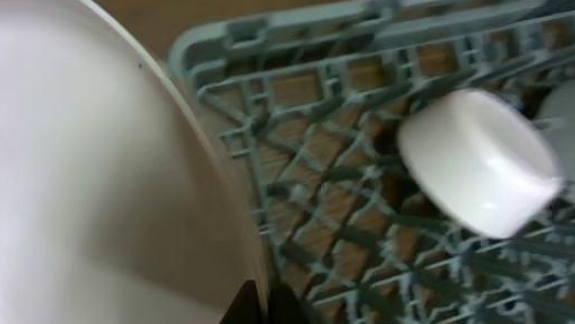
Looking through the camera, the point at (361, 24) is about 10.7 in away.
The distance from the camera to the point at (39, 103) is 4.6 in.
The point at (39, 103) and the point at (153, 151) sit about 1.8 in from each other.
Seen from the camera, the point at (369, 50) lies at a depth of 12.9 in.
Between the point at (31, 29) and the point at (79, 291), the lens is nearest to the point at (31, 29).
